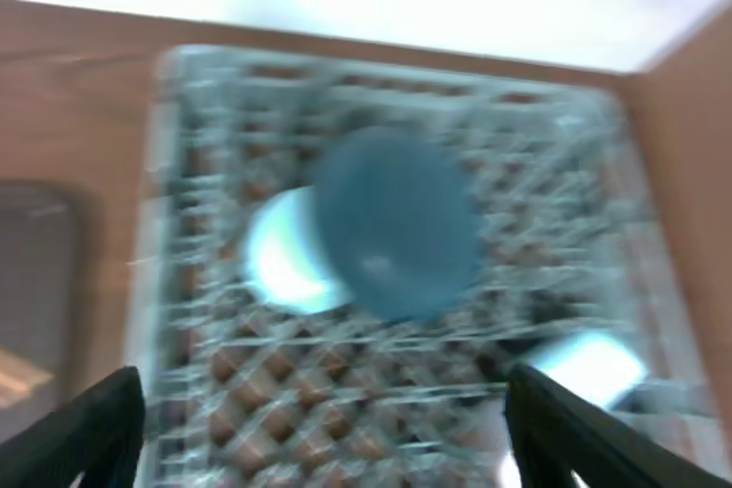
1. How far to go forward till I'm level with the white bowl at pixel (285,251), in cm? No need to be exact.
26 cm forward.
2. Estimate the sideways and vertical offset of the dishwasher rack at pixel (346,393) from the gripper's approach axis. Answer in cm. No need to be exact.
Move 2 cm to the right and 24 cm down.
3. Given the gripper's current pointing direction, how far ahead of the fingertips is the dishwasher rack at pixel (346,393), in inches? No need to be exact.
I'd say 10 in.
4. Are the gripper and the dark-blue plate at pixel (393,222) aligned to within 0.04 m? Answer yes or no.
no
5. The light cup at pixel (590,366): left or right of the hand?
Right, no doubt.
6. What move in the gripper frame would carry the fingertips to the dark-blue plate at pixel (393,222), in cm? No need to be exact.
Using the gripper's own axes, the move from the fingertips to the dark-blue plate at pixel (393,222) is 5 cm to the right, 7 cm down and 28 cm forward.
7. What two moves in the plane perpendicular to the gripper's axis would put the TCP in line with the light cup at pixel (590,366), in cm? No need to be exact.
Aligning the claw with the light cup at pixel (590,366) in the gripper's frame takes 23 cm to the right and 19 cm down.
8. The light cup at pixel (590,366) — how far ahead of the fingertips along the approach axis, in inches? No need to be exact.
9 in more.
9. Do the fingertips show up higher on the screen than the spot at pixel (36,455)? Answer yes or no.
Yes.
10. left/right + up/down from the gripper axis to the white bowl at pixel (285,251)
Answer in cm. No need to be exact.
The in-plane displacement from the gripper axis to the white bowl at pixel (285,251) amounts to 4 cm to the left and 9 cm down.
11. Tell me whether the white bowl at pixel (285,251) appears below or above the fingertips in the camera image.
The white bowl at pixel (285,251) appears above the fingertips in the camera image.
